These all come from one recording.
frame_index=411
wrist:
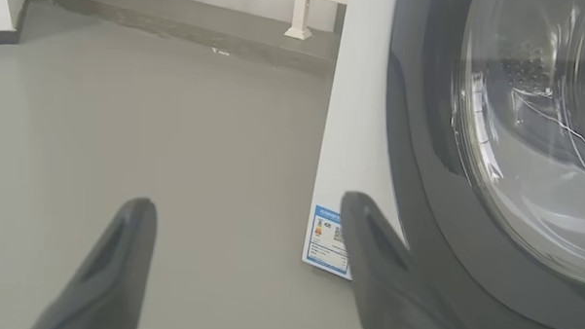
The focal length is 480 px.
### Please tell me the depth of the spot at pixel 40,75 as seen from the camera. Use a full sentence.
Measured from the camera, the spot at pixel 40,75 is 118.4 cm away.

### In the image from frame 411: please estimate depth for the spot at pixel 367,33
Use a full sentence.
From where the picture was taken, the spot at pixel 367,33 is about 53.0 cm away.

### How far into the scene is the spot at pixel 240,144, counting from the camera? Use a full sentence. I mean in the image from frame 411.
The z-distance from the camera to the spot at pixel 240,144 is 102.5 cm.

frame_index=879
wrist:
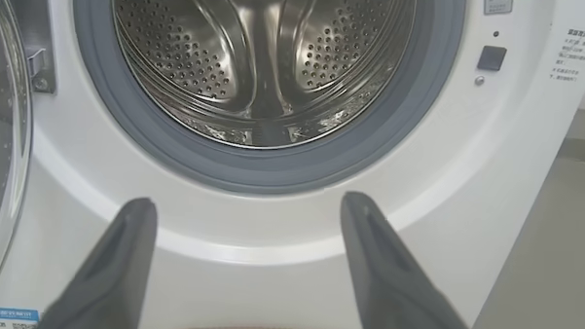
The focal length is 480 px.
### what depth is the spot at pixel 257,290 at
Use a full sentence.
In camera coordinates, the spot at pixel 257,290 has a depth of 53.0 cm.

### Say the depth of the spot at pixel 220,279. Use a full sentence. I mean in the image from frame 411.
The distance between the lens and the spot at pixel 220,279 is 73.9 cm.

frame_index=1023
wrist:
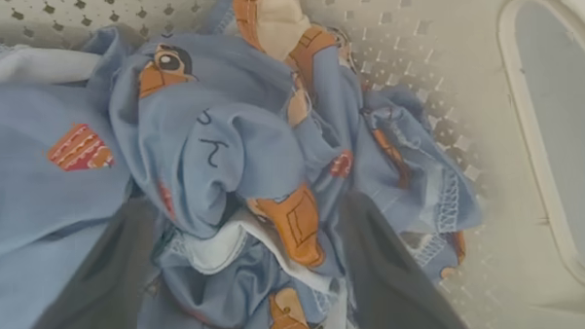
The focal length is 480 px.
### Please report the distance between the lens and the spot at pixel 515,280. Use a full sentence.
In camera coordinates, the spot at pixel 515,280 has a depth of 17.6 cm.

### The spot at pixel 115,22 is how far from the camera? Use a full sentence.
As far as I can tell, the spot at pixel 115,22 is 18.7 cm from the camera.

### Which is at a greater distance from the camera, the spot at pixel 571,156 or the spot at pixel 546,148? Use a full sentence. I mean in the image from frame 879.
As for the spot at pixel 571,156 and the spot at pixel 546,148, the farther away is the spot at pixel 571,156.

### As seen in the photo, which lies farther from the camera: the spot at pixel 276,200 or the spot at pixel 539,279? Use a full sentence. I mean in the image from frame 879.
Of the spot at pixel 276,200 and the spot at pixel 539,279, the more remote from the camera is the spot at pixel 539,279.

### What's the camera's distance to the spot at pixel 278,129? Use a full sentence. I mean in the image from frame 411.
Relative to the camera, the spot at pixel 278,129 sits at a depth of 109.2 cm.

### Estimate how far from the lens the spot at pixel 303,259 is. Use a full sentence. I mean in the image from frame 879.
In camera coordinates, the spot at pixel 303,259 has a depth of 51.6 cm.

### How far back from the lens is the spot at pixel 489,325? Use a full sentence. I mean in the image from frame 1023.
Looking through the camera, the spot at pixel 489,325 is about 19.0 cm away.

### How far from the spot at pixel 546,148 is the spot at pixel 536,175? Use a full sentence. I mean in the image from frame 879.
The spot at pixel 536,175 and the spot at pixel 546,148 are 3.1 cm apart.

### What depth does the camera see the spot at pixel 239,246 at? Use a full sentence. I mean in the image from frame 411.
The spot at pixel 239,246 appears at a camera distance of 79.6 cm.

